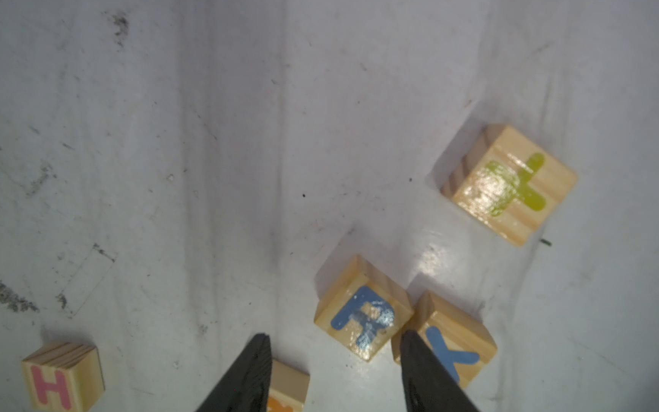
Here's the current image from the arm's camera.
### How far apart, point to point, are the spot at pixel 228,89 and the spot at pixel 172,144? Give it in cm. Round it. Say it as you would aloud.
four centimetres

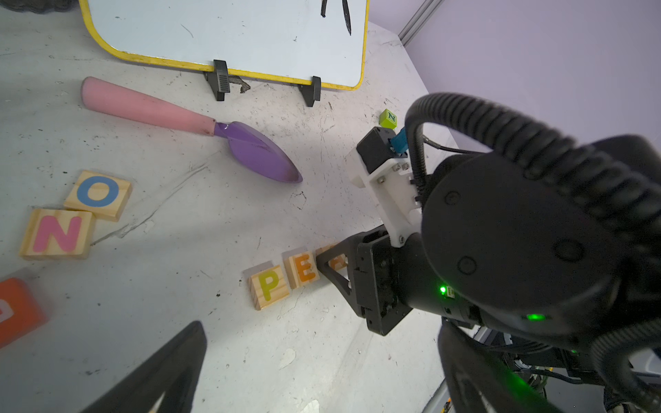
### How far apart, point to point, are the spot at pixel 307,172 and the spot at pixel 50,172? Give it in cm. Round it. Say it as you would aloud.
twenty-three centimetres

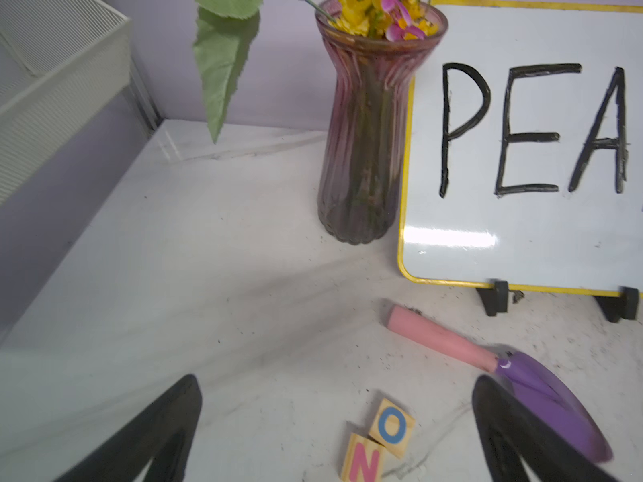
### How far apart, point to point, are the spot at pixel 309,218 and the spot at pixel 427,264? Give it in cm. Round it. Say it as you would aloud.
seventeen centimetres

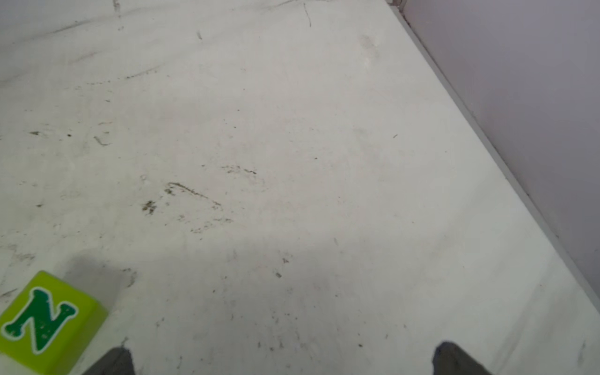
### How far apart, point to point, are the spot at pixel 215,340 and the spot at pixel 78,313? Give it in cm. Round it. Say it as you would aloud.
six centimetres

